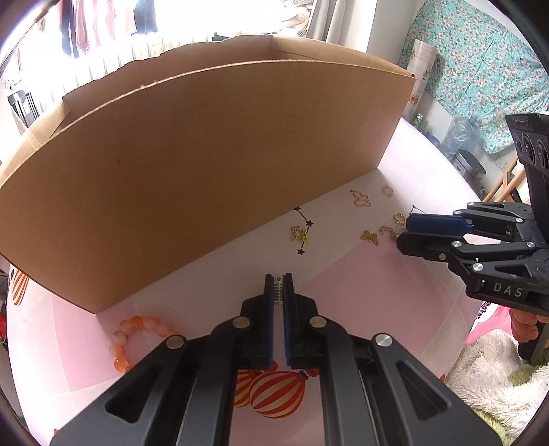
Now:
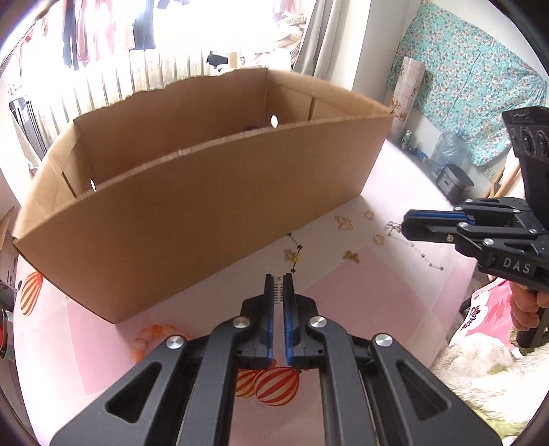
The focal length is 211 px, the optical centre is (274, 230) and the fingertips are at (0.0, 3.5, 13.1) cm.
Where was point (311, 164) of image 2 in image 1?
[322, 118]
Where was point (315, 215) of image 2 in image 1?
[327, 187]
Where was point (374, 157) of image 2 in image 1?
[393, 125]
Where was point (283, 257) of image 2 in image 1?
[289, 235]
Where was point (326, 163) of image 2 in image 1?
[340, 120]
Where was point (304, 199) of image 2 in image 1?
[315, 165]
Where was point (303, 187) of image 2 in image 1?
[314, 148]
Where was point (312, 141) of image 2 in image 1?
[324, 88]
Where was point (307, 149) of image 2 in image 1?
[319, 96]
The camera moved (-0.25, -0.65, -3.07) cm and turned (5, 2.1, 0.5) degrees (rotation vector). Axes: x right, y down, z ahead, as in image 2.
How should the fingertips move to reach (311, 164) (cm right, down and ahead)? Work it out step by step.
Match in image 1: (322, 118)
Lens distortion: too large to triangulate
Depth ≈ 13.5 cm
Right of the camera ≈ 2.5 cm
Down from the camera ≈ -4.4 cm
Offset = (right, down, depth) - fingertips = (2.5, -4.4, 13.5) - (0.0, 3.5, 13.1) = (2.5, -7.9, 0.4) cm
Would closing now pinch that exact spot? no
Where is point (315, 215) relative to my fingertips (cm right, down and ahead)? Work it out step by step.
Match in image 1: (327, 187)
Lens distortion: small
Without the rotation = (327, 187) rotated by (-5, -2.1, -0.5) degrees = (318, 206)
Disparity in y = 206 - 215 = -9 px, too small to triangulate
Depth ≈ 20.6 cm
Right of the camera = (x - centre x) * depth / focal length = (315 - 274) * 20.6 / 211 = 4.0 cm
Down from the camera = (y - centre y) * depth / focal length = (215 - 230) * 20.6 / 211 = -1.5 cm
Offset = (right, down, depth) - fingertips = (4.0, -1.5, 20.6) - (0.0, 3.5, 13.1) = (4.0, -5.0, 7.5) cm
Would closing now pinch that exact spot? no
